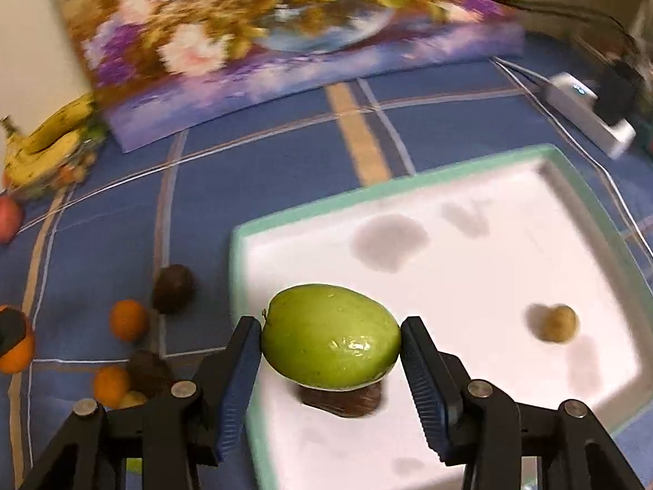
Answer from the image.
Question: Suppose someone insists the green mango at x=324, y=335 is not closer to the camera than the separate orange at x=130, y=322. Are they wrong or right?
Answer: wrong

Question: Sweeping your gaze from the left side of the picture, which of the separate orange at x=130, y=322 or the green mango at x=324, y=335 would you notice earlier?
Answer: the separate orange

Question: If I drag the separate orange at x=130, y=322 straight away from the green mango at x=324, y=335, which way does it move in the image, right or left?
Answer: left

